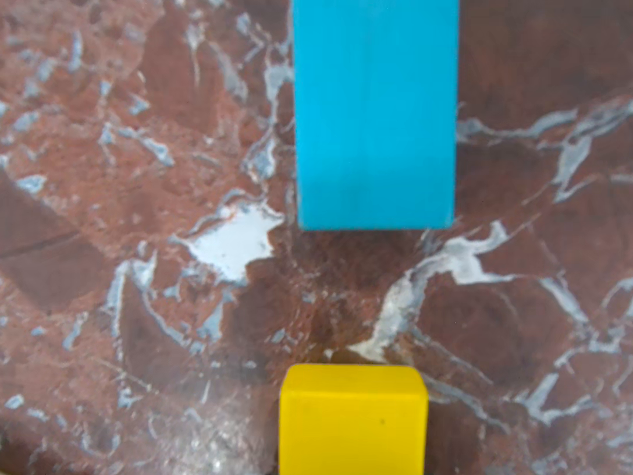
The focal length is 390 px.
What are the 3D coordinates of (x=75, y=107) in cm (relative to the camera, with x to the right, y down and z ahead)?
(-5.2, -2.6, 9.2)

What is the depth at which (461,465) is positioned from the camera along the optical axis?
90 millimetres

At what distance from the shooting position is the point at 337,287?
90mm

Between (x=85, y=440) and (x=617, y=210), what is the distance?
0.135 meters

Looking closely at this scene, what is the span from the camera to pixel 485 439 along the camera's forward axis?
0.293 feet

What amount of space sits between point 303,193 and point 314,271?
0.022 meters

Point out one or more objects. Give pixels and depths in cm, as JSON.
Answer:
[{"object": "teal block", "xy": [373, 66], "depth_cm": 7.1}, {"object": "yellow block", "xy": [354, 446], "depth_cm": 7.7}]

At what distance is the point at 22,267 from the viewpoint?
0.096 m

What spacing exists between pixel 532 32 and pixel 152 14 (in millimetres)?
80

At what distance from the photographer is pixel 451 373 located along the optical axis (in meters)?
0.089

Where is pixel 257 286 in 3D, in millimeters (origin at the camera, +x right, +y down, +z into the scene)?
(-13, 11, 91)

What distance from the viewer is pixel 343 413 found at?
77 millimetres

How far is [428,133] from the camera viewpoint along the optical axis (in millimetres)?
71

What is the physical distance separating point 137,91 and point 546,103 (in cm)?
8.8

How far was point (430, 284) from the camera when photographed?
8.8 centimetres
